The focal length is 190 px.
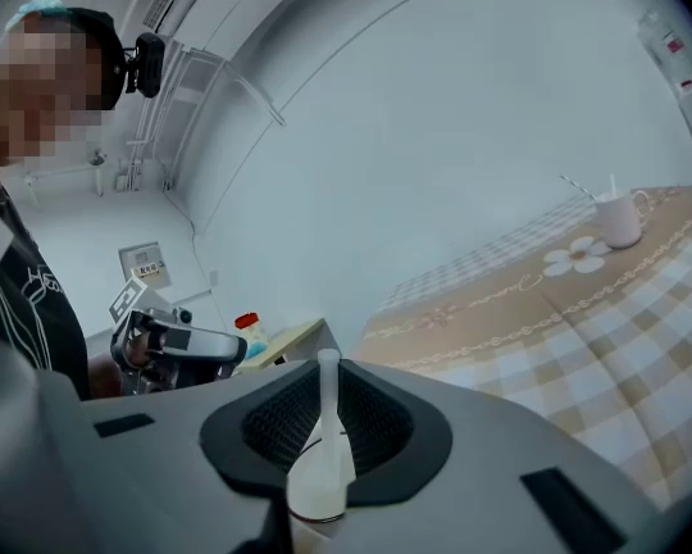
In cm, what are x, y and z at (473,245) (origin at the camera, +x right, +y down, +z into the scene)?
(60.9, -14.2, 83.7)

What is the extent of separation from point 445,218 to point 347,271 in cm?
62.3

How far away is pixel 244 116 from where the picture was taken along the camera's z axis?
116.9cm

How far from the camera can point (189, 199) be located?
181.4 cm

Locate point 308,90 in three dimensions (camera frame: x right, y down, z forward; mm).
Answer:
(-221, -1191, 918)

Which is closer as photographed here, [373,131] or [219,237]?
[373,131]

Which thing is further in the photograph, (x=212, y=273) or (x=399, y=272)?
(x=212, y=273)

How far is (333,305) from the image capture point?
1.321 m

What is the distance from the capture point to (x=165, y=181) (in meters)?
1.737

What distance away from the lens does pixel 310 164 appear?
1084 mm

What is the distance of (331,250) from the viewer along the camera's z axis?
120.6 cm

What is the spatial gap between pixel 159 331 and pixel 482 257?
0.866 m

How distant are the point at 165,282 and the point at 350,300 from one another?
2.000m

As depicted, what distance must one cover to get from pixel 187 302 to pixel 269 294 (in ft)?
3.596

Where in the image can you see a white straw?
(327, 446)

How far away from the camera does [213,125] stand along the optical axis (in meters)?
1.330

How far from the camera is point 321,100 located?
36.04 inches

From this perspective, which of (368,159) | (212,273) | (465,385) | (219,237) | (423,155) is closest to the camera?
(465,385)
